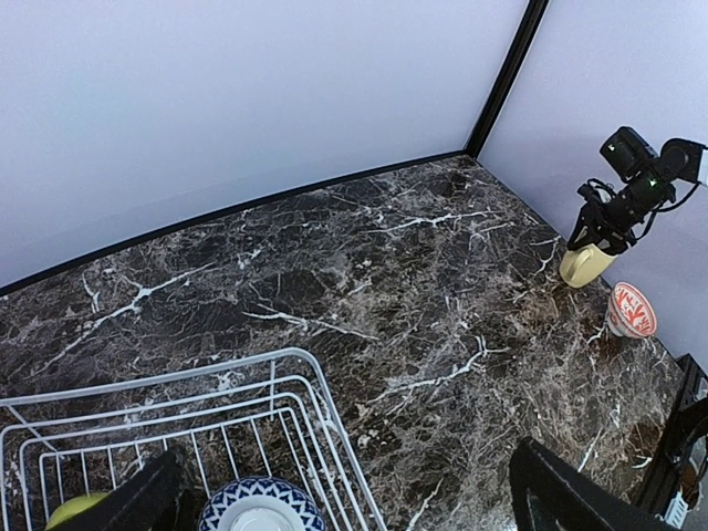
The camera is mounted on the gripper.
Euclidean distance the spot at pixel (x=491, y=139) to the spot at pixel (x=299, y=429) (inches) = 32.0
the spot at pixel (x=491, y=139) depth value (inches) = 34.2
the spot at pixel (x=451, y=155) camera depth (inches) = 33.6
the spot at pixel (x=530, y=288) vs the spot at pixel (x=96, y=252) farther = spot at pixel (x=530, y=288)
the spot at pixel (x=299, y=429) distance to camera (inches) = 14.5
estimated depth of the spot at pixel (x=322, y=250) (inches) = 21.4
